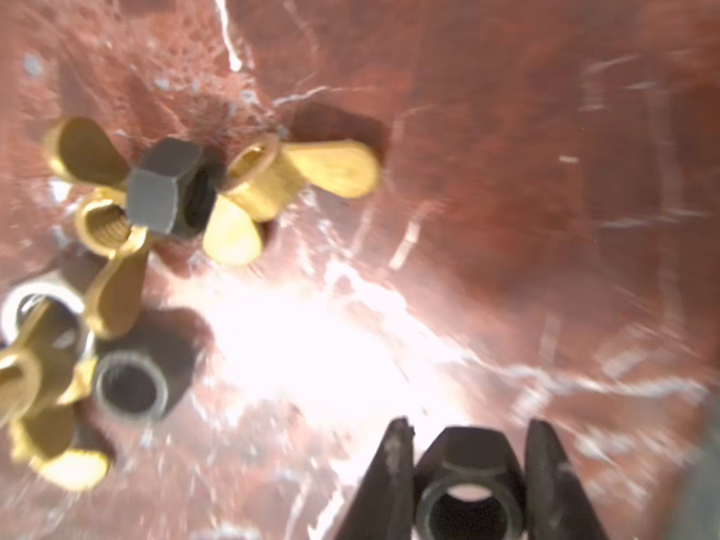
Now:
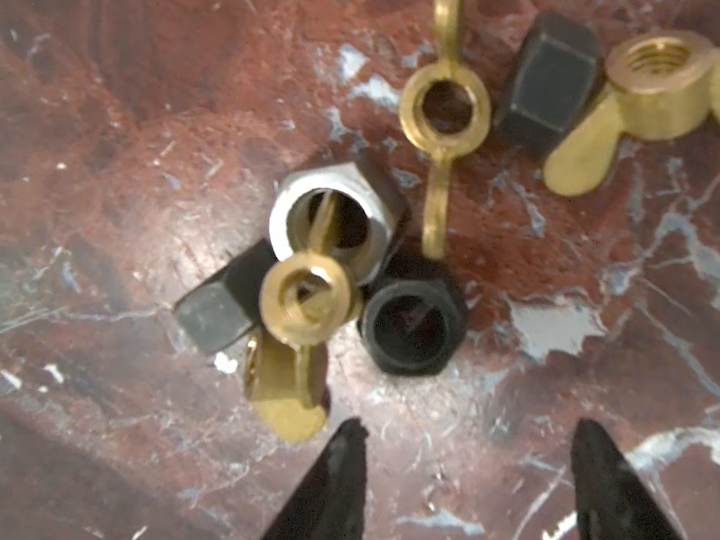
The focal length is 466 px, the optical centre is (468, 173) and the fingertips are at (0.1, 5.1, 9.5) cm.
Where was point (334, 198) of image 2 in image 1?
[44, 300]
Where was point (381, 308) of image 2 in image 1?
[103, 375]
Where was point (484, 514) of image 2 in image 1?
[257, 522]
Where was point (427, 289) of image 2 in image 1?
[128, 358]
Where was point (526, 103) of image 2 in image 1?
[136, 217]
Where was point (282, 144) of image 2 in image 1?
[25, 258]
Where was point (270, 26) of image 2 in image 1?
out of view
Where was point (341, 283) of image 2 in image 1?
[31, 369]
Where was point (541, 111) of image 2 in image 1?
[149, 221]
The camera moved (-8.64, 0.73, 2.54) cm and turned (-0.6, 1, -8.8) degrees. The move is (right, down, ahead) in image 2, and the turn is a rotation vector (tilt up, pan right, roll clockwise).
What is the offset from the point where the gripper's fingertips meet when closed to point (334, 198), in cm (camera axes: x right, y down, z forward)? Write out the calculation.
In image 1: (44, 300)
Lens distortion: small
Without the rotation = (44, 300) rotated by (0.6, -1, 8.8) degrees = (15, 229)
Parallax in x = 15 − 334 = -319 px
Pixels from centre = 15 − 468 = -453 px
Depth = (focal length × move right − pixels from centre × move ahead) / parallax = (466 × (-8.64) − (-453) × 2.54) / (-319) = (-4026.24 − (-1150.62)) / (-319) = -2875.62 / (-319) = 9.0 cm
Right of the camera = (x − centre x) × depth / focal length = (334 − 468) × 9.0 / 466 = -2.6 cm
Down from the camera = (y − centre y) × depth / focal length = (198 − 173) × 9.0 / 466 = 0.5 cm
Offset = (right, down, depth) − fingertips = (-2.6, 0.5, 9.0) − (0.1, 5.1, 9.5) = (-2.7, -4.6, -0.5) cm
Between the fingers? no
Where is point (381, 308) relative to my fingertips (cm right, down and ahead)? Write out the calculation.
In image 1: (103, 375)
Lens distortion: small
Without the rotation = (103, 375) rotated by (0.6, -1, 8.8) degrees = (64, 313)
Parallax in x = 64 − 381 = -317 px
Pixels from centre = 64 − 468 = -404 px
Depth = (focal length × move right − pixels from centre × move ahead) / parallax = (466 × (-8.64) − (-404) × 2.54) / (-317) = (-4026.24 − (-1026.16)) / (-317) = -3000.08 / (-317) = 9.5 cm
Right of the camera = (x − centre x) × depth / focal length = (381 − 468) × 9.5 / 466 = -1.8 cm
Down from the camera = (y − centre y) × depth / focal length = (308 − 173) × 9.5 / 466 = 2.8 cm
Offset = (right, down, depth) − fingertips = (-1.8, 2.8, 9.5) − (0.1, 5.1, 9.5) = (-1.9, -2.3, 0.0) cm
Between the fingers? no
